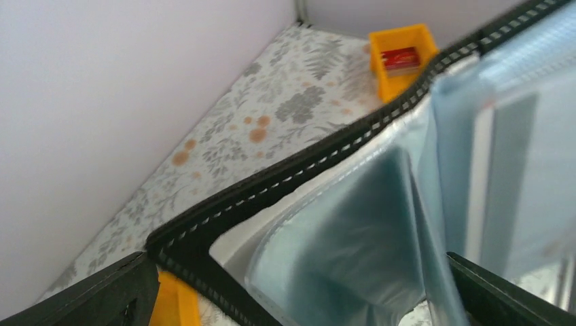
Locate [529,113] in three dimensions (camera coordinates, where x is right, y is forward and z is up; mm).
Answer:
(69, 83, 14)

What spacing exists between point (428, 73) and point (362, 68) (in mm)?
668

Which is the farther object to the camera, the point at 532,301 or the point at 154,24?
the point at 154,24

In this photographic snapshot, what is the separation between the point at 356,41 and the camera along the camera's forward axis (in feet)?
2.483

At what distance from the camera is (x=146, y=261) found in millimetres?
88

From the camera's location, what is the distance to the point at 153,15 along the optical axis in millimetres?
520

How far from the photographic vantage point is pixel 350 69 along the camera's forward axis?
2.310 feet

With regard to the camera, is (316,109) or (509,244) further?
(316,109)

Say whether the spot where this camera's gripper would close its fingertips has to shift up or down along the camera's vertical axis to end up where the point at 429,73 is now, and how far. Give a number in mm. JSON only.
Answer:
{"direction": "up", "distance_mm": 57}

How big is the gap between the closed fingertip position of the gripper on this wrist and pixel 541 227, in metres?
0.093

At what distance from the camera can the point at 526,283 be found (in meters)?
0.408

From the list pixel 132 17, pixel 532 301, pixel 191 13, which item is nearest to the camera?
pixel 532 301

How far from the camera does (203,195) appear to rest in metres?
0.590

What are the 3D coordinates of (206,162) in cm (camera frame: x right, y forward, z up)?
(-17.7, 63.3, -0.1)

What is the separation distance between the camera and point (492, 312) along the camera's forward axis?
66 mm

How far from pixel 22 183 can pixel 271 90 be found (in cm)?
50.0

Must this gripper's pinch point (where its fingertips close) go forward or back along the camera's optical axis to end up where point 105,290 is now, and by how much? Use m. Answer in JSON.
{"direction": "back", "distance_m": 0.026}

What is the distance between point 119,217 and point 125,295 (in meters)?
0.608

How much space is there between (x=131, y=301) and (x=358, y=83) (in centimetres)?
66.4

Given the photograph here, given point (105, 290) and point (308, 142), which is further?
point (308, 142)

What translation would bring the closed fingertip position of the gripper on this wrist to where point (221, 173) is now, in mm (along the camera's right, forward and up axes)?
(-142, 515, 11)

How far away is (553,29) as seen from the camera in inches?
3.07

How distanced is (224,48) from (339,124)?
329 mm

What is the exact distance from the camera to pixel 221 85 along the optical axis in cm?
73.1

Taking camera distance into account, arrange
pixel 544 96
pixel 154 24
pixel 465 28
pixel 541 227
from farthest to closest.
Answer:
pixel 465 28, pixel 154 24, pixel 541 227, pixel 544 96

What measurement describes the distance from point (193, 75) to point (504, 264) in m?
0.651

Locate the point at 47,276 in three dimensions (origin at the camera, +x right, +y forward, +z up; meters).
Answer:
(-0.445, 0.536, -0.211)
